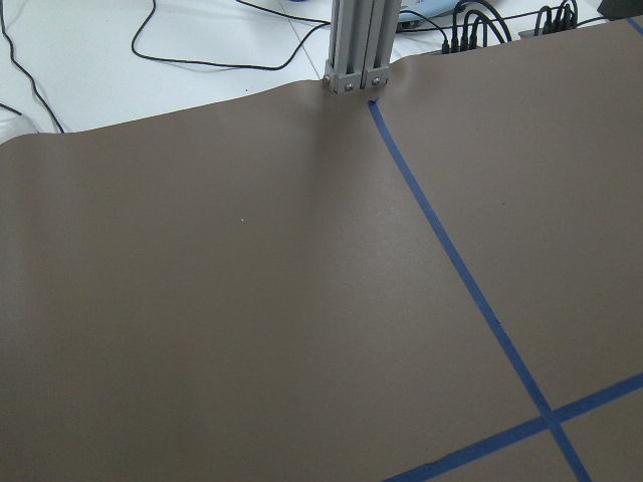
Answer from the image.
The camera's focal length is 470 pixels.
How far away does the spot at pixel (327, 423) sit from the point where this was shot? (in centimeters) 34.5 cm.
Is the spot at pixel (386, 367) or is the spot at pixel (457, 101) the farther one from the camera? The spot at pixel (457, 101).
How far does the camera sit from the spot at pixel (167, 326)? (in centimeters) 37.6 cm.
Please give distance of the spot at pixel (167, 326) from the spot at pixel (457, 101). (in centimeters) 38.4 cm.
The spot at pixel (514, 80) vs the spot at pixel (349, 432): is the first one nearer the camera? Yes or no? No.
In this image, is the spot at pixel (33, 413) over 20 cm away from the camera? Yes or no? Yes.
